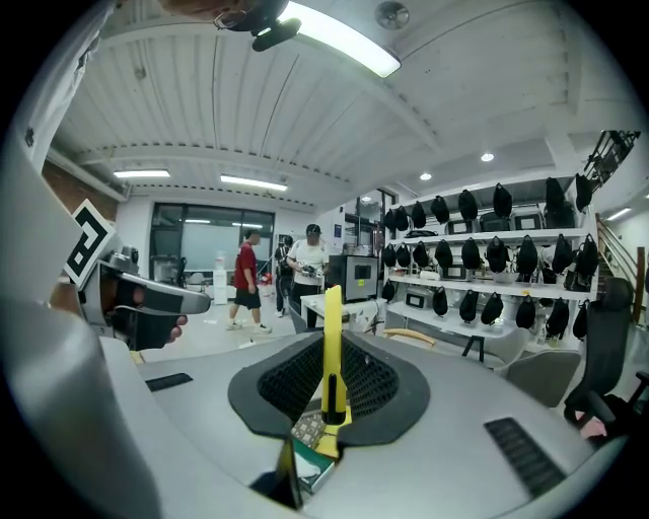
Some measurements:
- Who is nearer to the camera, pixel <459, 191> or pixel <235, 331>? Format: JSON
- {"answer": "pixel <459, 191>"}
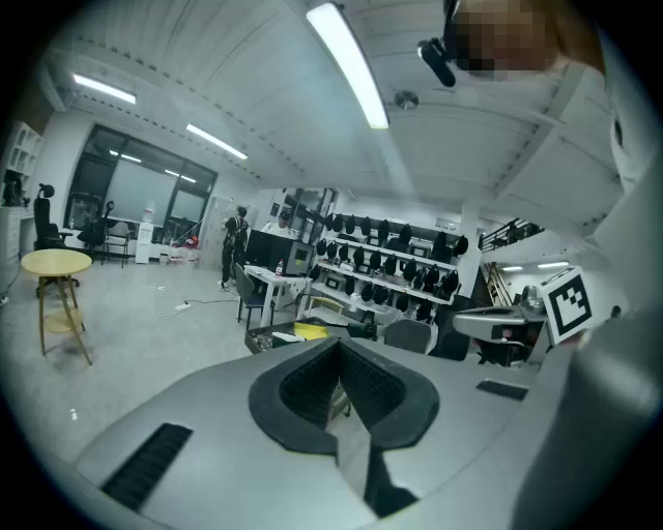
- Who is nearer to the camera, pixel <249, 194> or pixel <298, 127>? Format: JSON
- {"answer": "pixel <298, 127>"}
